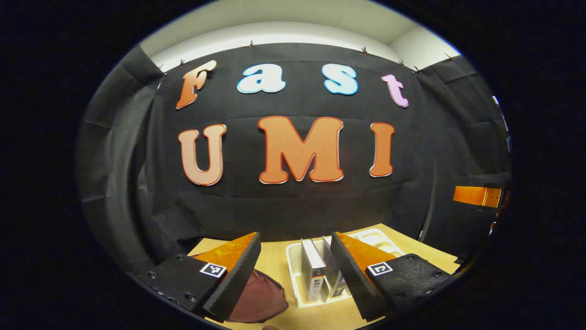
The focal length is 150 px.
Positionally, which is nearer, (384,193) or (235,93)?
(235,93)

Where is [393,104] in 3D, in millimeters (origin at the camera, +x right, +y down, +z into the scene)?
(608, -427, 643)

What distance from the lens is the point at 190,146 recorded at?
0.602 m

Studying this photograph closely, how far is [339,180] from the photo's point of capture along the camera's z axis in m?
0.669

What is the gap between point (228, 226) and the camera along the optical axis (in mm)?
670

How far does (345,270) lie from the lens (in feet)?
0.266

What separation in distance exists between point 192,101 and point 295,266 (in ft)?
3.260

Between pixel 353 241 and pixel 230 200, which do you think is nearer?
pixel 353 241

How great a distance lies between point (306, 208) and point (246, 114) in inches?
22.77

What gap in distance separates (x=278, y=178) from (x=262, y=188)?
90 mm

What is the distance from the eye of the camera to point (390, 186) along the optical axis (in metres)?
0.722

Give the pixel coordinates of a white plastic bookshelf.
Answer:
(293, 274)

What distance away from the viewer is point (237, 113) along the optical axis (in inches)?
23.71

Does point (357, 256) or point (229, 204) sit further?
point (229, 204)

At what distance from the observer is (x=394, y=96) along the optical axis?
640 millimetres

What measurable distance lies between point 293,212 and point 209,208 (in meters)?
0.438

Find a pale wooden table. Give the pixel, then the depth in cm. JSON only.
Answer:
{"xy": [275, 256], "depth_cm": 60.8}

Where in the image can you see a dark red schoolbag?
[261,298]

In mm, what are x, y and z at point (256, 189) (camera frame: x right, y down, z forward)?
(-164, 113, 645)

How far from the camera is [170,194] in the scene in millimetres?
599
